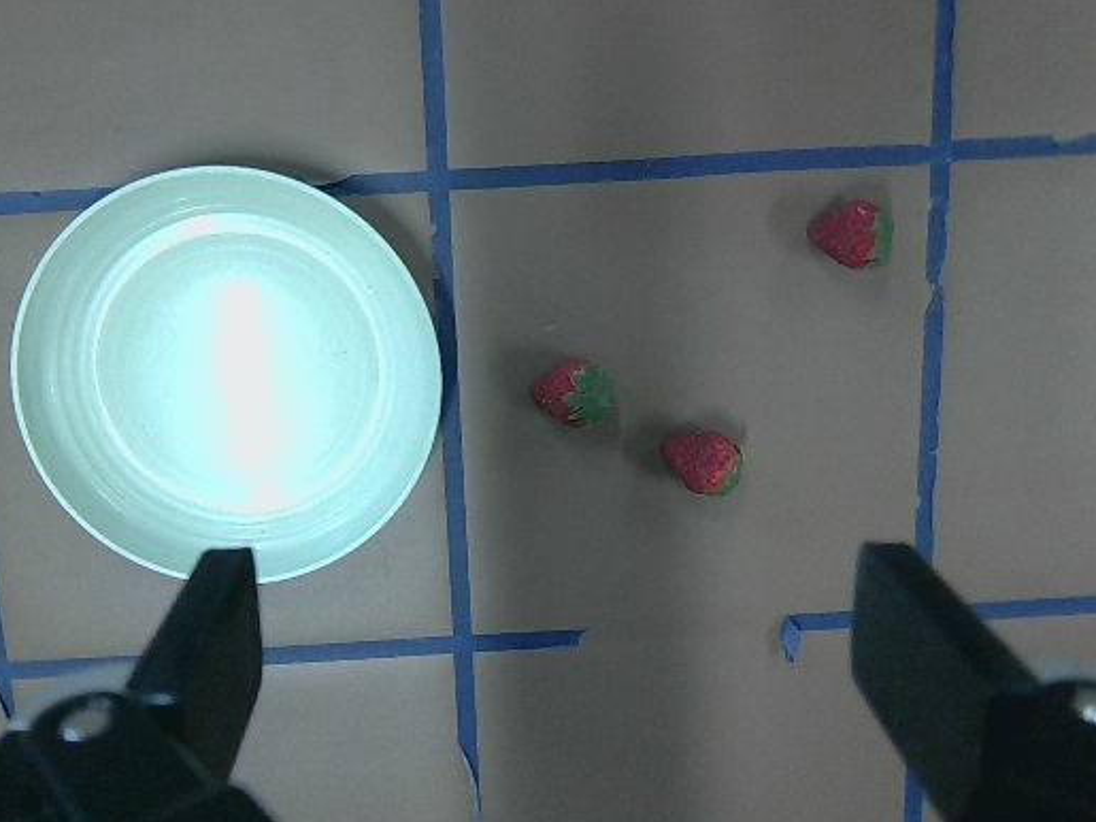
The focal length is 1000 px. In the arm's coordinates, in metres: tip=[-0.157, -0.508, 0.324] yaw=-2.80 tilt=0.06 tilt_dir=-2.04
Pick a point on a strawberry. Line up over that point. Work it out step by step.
Strawberry: pixel (852, 233)
Where the gripper would land: (493, 300)
Gap right in the image ~ 0.161 m
Gap up in the image ~ 0.032 m
Image right, in the arm's axes = (cos(yaw), sin(yaw)) = (cos(-2.80), sin(-2.80)) = (-0.942, -0.335)
Image up, in the arm's axes = (-sin(yaw), cos(yaw)) = (0.335, -0.942)
Move = gap right * image right + gap up * image up = 0.161 * (-0.942, -0.335) + 0.032 * (0.335, -0.942) = (-0.141, -0.084) m
Goal = tip + move = (-0.157, -0.508) + (-0.141, -0.084) = (-0.298, -0.592) m
Length of the move = sqrt((-0.141)**2 + (-0.084)**2) = 0.164 m
Lined up to begin with (within 0.02 m)? 0.164 >= 0.02, so no
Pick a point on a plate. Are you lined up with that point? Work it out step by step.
Plate: pixel (226, 371)
Where the gripper would land: (493, 300)
Gap right in the image ~ -0.129 m
Gap up in the image ~ -0.031 m
Image right, in the arm's axes = (cos(yaw), sin(yaw)) = (cos(-2.80), sin(-2.80)) = (-0.942, -0.335)
Image up, in the arm's axes = (-sin(yaw), cos(yaw)) = (0.335, -0.942)
Move = gap right * image right + gap up * image up = -0.129 * (-0.942, -0.335) + (-0.031) * (0.335, -0.942) = (0.111, 0.072) m
Goal = tip + move = (-0.157, -0.508) + (0.111, 0.072) = (-0.046, -0.436) m
Length of the move = sqrt(0.111**2 + 0.072**2) = 0.132 m
Lined up (within 0.02 m)? 0.132 >= 0.02, so no
